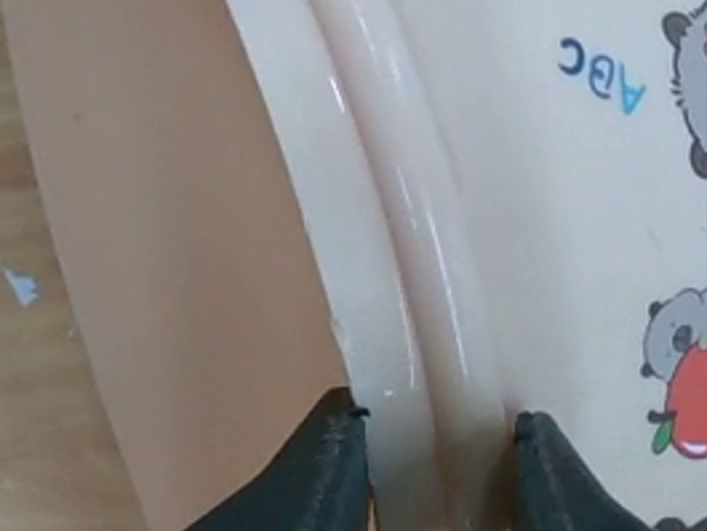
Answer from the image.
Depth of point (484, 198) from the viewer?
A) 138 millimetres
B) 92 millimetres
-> A
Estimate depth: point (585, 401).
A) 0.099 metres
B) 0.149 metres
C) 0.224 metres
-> B
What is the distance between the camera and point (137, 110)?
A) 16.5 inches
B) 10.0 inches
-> B
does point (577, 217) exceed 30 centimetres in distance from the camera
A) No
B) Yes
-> A
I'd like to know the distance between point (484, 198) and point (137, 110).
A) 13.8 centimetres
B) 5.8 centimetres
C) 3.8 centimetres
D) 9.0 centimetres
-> A
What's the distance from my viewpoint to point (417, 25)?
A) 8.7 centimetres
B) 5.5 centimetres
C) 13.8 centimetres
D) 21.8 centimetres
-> C
